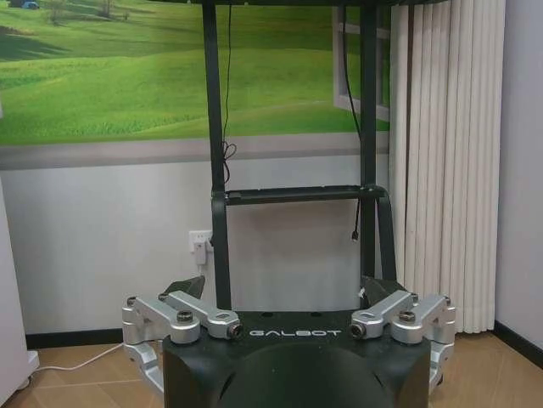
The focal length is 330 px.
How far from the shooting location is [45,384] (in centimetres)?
106.6

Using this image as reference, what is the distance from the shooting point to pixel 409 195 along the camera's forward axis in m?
1.120

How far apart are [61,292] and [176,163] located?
0.647m

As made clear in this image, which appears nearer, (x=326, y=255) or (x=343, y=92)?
(x=343, y=92)

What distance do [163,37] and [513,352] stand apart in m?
1.619

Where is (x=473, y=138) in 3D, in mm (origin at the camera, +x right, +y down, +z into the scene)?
(678, -232, 1097)

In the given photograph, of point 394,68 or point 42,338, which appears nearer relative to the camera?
point 394,68

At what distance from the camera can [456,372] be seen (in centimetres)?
106.6

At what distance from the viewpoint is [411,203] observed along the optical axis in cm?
112.5

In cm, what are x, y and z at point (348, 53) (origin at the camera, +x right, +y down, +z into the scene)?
(28.0, -54.4, 116.3)

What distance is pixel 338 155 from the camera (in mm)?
1227

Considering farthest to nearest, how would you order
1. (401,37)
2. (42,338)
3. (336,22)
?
1. (42,338)
2. (336,22)
3. (401,37)

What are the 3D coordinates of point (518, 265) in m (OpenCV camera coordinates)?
(0.854, 0.195, 1.130)

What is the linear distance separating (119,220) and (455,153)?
1186 mm

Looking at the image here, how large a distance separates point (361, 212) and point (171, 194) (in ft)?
2.218

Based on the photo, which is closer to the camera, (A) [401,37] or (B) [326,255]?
(A) [401,37]

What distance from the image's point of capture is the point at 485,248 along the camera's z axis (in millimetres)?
1163

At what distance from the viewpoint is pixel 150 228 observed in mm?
1214

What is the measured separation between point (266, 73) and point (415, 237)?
30.10 inches

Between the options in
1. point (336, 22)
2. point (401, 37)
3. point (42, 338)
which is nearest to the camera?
point (401, 37)

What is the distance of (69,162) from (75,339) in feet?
2.201

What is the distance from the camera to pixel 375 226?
46.82 inches

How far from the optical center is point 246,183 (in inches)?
47.96
